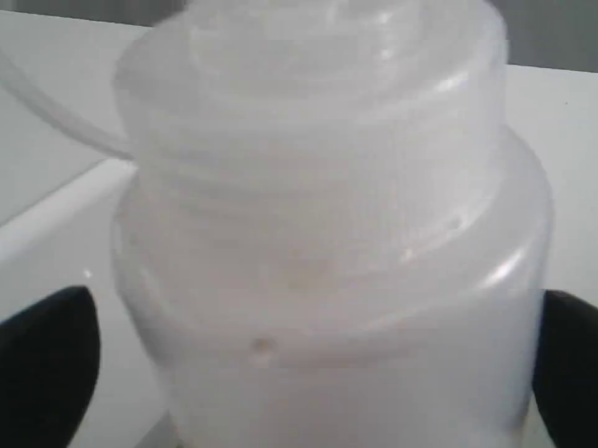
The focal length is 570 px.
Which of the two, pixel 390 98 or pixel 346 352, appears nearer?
pixel 346 352

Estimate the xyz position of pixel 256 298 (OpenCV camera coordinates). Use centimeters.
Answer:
(-2.1, 3.6, 28.1)

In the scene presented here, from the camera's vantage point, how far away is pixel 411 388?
23.2 cm

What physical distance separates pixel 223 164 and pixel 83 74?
273 millimetres

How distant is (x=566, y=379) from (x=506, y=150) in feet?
0.938

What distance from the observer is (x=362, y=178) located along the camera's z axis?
0.355 metres

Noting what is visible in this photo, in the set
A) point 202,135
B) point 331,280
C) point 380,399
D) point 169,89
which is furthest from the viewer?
point 169,89

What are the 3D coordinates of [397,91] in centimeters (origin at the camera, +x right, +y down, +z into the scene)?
(8.0, -10.8, 45.4)

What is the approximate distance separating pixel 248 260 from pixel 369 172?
0.104 m

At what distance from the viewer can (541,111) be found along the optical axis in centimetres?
39.7

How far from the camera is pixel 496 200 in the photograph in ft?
1.055

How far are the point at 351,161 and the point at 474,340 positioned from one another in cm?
16.2

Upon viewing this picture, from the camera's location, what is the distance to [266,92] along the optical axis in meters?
0.482

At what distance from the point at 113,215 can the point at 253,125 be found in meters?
0.132

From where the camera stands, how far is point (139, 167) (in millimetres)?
404

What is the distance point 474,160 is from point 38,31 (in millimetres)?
621

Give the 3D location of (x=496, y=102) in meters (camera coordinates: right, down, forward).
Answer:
(0.148, -0.091, 0.416)

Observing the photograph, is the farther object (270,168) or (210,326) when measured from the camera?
(270,168)

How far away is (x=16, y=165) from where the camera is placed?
43.2cm

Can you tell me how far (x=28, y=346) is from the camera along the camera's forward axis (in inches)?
3.59

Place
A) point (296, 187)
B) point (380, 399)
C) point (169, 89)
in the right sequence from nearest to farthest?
point (380, 399) < point (296, 187) < point (169, 89)

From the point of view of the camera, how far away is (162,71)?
55.2cm

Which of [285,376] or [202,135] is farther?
[202,135]
